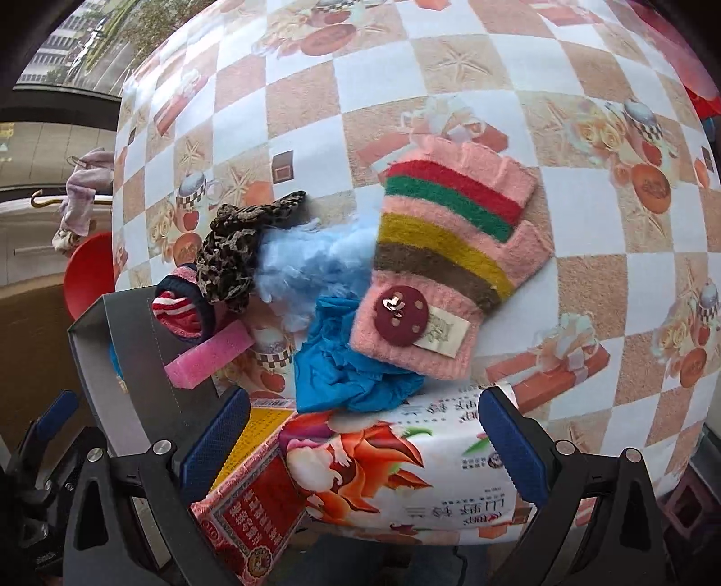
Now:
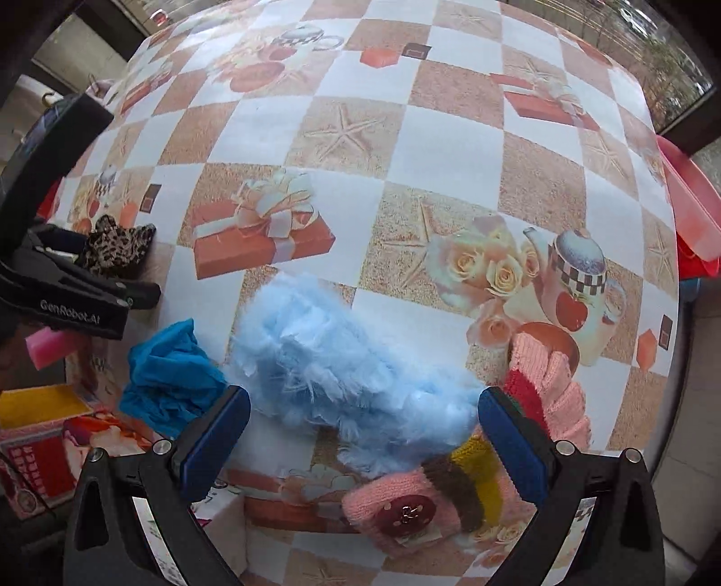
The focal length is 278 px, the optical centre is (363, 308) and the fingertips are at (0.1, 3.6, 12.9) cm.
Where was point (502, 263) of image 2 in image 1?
[606, 130]
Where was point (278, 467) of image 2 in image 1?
[534, 335]
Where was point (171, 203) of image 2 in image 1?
[320, 158]
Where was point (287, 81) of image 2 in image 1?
[370, 34]
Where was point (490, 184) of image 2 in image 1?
[572, 78]
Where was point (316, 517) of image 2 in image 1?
[567, 373]
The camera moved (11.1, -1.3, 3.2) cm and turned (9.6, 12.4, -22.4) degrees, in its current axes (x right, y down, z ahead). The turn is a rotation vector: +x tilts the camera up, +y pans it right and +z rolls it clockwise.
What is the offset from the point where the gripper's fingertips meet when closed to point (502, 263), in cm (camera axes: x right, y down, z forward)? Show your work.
Match in image 1: (606, 130)
Lens distortion: too large to triangulate
Estimated depth: about 13.8 cm
Right of the camera: about 7.7 cm
Down from the camera: about -2.4 cm
From the fingertips = (right, down, depth) - fingertips = (7.7, -2.4, 13.8) - (0.1, 3.6, 12.9) = (7.6, -6.0, 0.9) cm
Would the fingertips close on that exact spot? no
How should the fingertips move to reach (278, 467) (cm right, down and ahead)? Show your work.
Match in image 1: (534, 335)
Lens distortion: too large to triangulate
Estimated depth: about 14.4 cm
Right of the camera: about -5.2 cm
Down from the camera: about 9.7 cm
From the fingertips = (right, down, depth) - fingertips = (-5.2, 9.7, 14.4) - (0.1, 3.6, 12.9) = (-5.3, 6.1, 1.5) cm
Would the fingertips close on that exact spot? no
